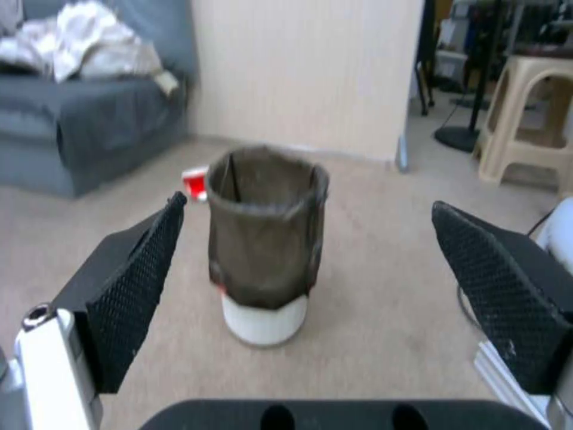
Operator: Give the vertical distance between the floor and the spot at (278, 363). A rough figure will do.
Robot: About 0.00 m
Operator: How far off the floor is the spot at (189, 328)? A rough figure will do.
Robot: About 0.00 m
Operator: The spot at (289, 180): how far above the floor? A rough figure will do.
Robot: About 0.21 m
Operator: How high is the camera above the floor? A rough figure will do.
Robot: About 0.45 m
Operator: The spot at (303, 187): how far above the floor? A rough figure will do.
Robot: About 0.21 m
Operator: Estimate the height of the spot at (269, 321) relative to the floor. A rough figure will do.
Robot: About 0.06 m
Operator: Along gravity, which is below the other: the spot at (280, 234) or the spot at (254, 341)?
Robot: The spot at (254, 341)
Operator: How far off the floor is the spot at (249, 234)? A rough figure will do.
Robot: About 0.21 m
